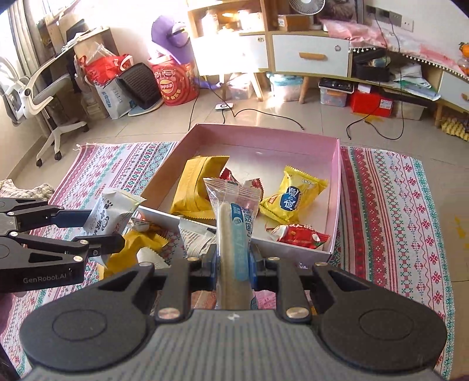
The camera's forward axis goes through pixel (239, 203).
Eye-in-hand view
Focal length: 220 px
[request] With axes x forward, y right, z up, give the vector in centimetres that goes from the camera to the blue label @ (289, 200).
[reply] [25.8, 6.8, -0.1]
